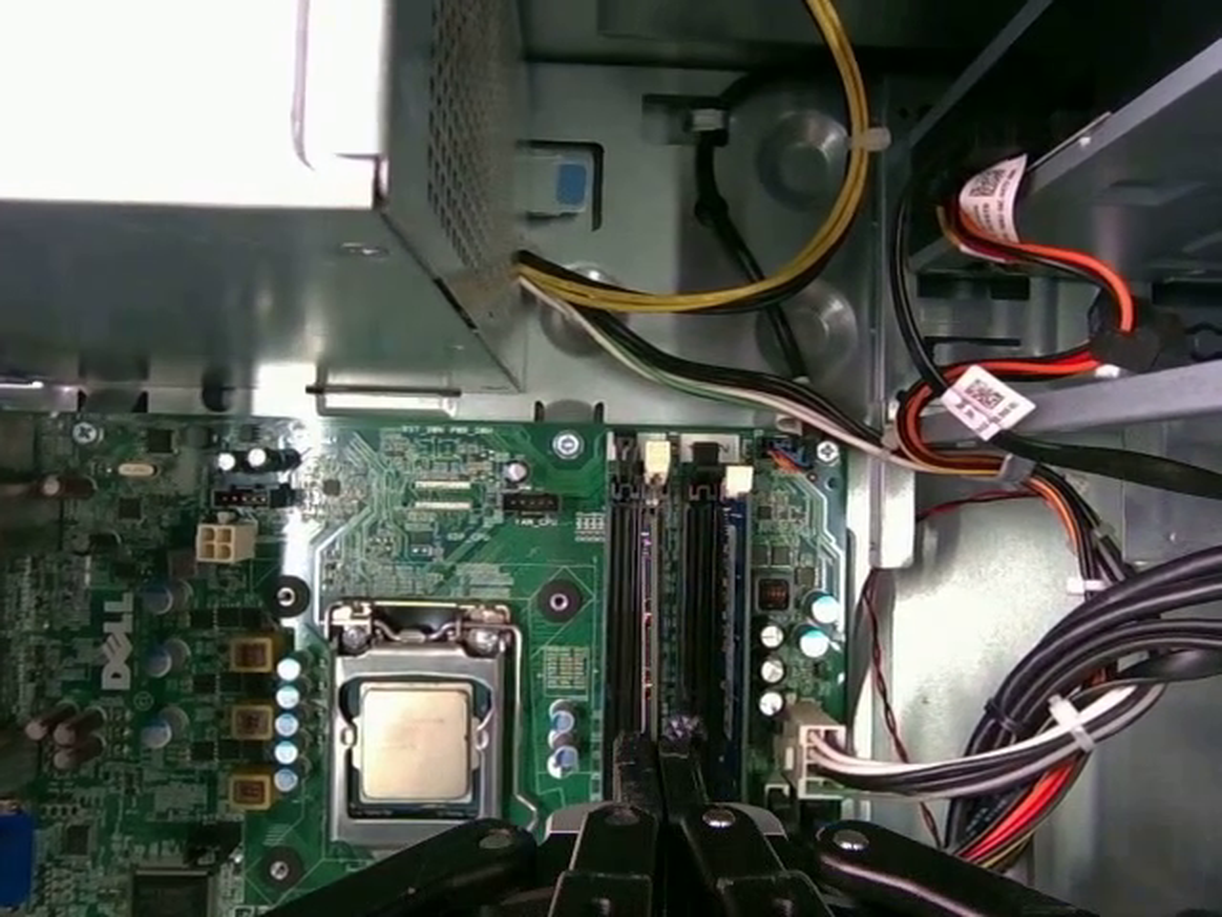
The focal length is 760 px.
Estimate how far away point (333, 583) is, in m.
0.208
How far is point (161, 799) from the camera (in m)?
0.206
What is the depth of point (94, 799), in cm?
20.5
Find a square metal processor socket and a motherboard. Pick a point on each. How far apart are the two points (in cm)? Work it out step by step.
Square metal processor socket: at (413, 726), depth ≈ 20.3 cm
Motherboard: at (302, 644), depth ≈ 20.6 cm
Offset across the image ≈ 3.8 cm
Depth offset = 20.6 − 20.3 = 0.3 cm
Total distance = √(offset across the image² + depth offset²) = √(3.8² + 0.3²) = 3.8 cm
